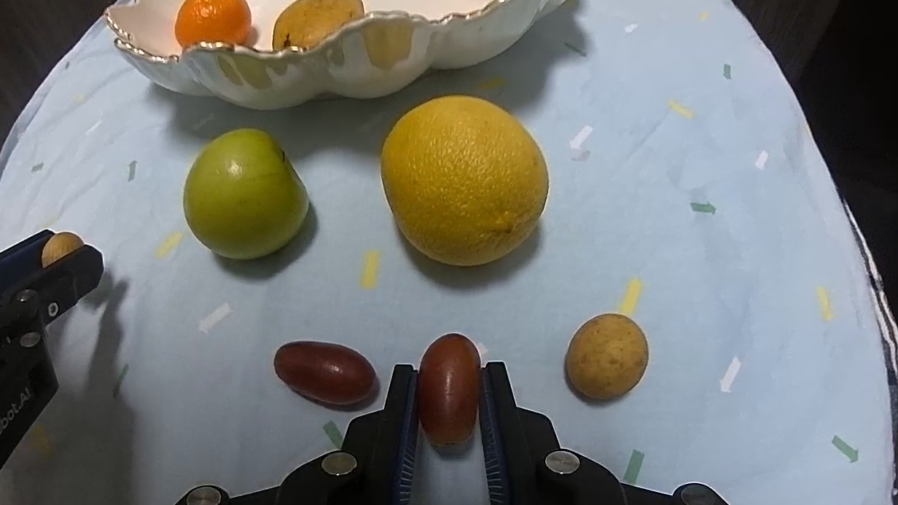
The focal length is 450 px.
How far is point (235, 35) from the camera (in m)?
0.215
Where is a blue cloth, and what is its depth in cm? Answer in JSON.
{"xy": [694, 209], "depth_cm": 17.2}
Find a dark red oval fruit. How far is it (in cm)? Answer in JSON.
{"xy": [329, 374], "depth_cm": 13.2}
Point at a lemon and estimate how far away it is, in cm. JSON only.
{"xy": [463, 170], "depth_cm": 12.7}
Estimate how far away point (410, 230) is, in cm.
14.2
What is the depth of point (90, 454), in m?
0.125
